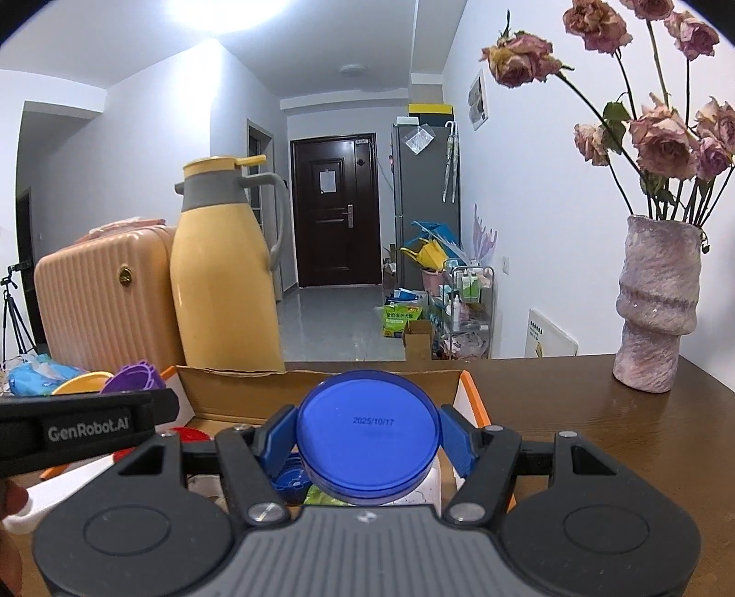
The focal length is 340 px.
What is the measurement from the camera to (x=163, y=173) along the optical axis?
2.286 metres

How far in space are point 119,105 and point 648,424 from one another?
3976 mm

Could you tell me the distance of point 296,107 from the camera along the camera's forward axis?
3.784 m

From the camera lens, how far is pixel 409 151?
2621 millimetres

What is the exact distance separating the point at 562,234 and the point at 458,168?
1.891m

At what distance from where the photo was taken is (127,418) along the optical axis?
0.306 ft

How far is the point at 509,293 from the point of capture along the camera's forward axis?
165.8 centimetres

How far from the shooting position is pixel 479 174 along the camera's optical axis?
2.030 meters

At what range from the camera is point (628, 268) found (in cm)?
37.3

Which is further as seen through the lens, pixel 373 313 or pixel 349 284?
pixel 349 284

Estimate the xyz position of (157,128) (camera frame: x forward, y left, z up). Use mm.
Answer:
(2150, 1837, 1764)

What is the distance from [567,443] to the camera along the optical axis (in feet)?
0.256

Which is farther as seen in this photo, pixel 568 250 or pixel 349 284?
pixel 349 284

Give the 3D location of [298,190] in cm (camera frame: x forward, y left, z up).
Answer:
(440.1, 97.4, 195.4)

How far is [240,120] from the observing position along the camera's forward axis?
2.710 meters

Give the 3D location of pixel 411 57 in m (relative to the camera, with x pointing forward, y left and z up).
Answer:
(2.550, -0.422, 2.701)

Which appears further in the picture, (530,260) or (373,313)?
(373,313)

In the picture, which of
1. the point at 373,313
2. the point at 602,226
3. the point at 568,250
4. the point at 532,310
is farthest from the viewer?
the point at 373,313

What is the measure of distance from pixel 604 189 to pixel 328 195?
412.0cm

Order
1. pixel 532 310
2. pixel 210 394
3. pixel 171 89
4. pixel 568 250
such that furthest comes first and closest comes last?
1. pixel 171 89
2. pixel 532 310
3. pixel 568 250
4. pixel 210 394

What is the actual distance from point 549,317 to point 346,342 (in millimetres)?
1863

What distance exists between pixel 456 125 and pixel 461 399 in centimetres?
293.2

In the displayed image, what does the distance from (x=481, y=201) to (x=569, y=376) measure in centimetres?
192.3
